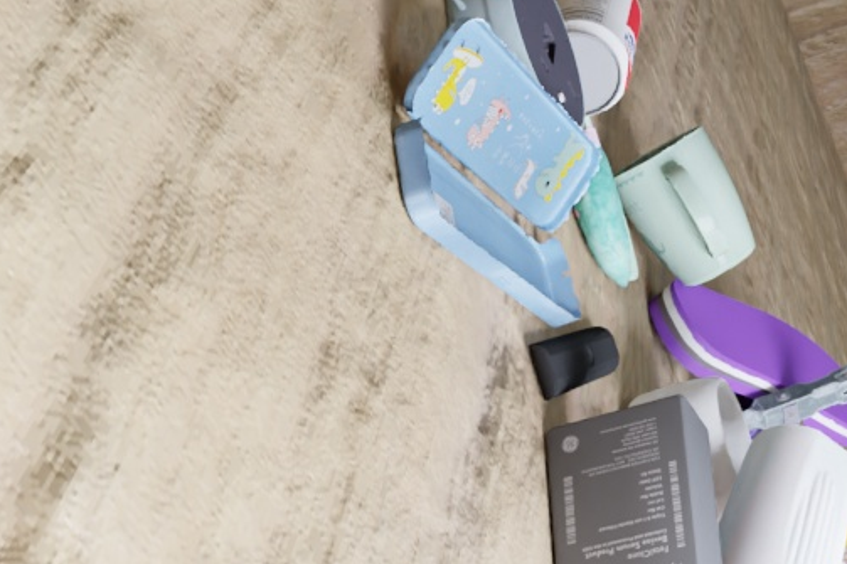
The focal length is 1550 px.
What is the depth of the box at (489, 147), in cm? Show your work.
Edges: (403, 103), (579, 302)
Real size ≈ 14.9 cm
Size in the image = √((579 - 403)² + (302 - 103)²) = 266 px
Depth = focal length × real size / size in the image = 1550 × 14.9 / 266 = 86.8 cm
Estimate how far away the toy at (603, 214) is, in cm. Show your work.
Edges: (594, 140), (636, 280)
Real size ≈ 10.2 cm
Size in the image = √((636 - 594)² + (280 - 140)²) = 146 px
Depth = focal length × real size / size in the image = 1550 × 10.2 / 146 = 108.3 cm
